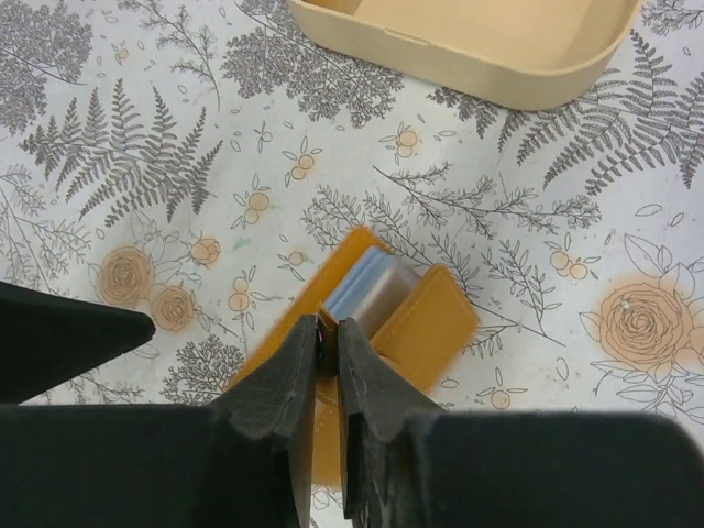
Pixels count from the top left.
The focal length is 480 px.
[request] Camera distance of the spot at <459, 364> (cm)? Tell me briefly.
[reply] 24.6cm, roughly.
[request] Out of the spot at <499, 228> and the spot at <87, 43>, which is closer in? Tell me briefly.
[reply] The spot at <499, 228>, by the look of it.
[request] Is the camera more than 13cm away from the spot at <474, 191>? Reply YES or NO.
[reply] YES
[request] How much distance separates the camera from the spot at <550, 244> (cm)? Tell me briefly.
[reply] Maybe 24.9cm.
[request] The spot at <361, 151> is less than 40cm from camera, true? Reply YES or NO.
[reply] YES
